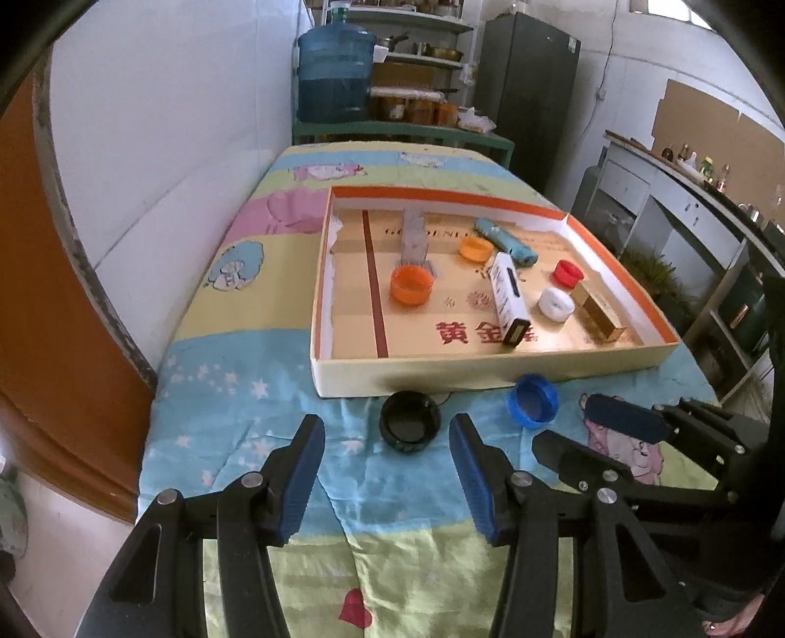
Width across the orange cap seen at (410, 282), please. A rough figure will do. I'd put it at 3 centimeters.
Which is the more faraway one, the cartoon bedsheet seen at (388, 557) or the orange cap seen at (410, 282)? the orange cap
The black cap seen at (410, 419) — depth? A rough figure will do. Depth: 15 centimeters.
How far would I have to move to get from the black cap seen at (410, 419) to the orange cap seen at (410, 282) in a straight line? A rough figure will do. About 11 centimeters, straight-line.
